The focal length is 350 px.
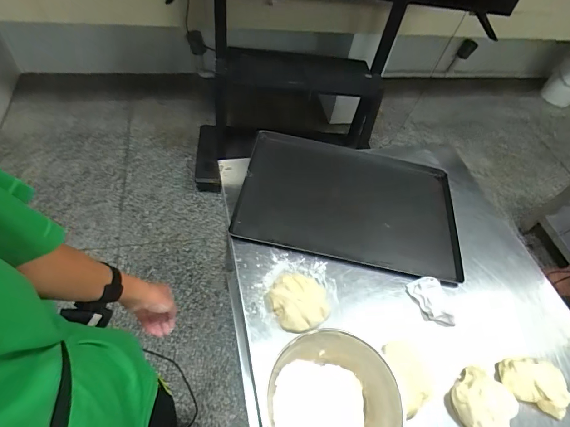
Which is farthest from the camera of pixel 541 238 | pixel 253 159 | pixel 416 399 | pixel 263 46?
pixel 263 46

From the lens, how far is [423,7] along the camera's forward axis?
4.672ft

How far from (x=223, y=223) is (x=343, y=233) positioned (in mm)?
906

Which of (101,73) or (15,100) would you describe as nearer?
(15,100)

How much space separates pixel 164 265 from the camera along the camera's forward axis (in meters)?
1.540

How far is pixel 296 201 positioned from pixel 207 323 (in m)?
0.745

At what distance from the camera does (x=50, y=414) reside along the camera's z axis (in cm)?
37.1

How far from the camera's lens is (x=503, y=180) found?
217.3cm

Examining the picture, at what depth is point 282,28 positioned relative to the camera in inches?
68.99

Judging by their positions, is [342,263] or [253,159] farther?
[253,159]

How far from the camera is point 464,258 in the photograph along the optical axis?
895 mm

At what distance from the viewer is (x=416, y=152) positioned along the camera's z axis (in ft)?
3.593

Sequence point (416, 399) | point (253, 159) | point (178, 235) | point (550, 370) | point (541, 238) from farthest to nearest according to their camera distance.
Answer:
point (541, 238), point (178, 235), point (253, 159), point (550, 370), point (416, 399)

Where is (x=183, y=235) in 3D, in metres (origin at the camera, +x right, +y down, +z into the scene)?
(-0.471, 0.104, 1.614)

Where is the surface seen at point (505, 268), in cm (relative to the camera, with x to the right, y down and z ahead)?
(57.7, 14.3, 90.9)

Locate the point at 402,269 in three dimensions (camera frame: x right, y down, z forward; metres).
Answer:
(0.291, 0.138, 0.863)

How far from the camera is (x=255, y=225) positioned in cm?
92.6

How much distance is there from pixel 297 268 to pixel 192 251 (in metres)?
0.907

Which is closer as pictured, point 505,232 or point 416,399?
point 416,399

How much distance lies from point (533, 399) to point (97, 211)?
169.7 cm

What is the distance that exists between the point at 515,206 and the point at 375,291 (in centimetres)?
168.2

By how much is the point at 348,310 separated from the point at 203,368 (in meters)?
0.786

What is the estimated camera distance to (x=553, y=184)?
228.6 cm
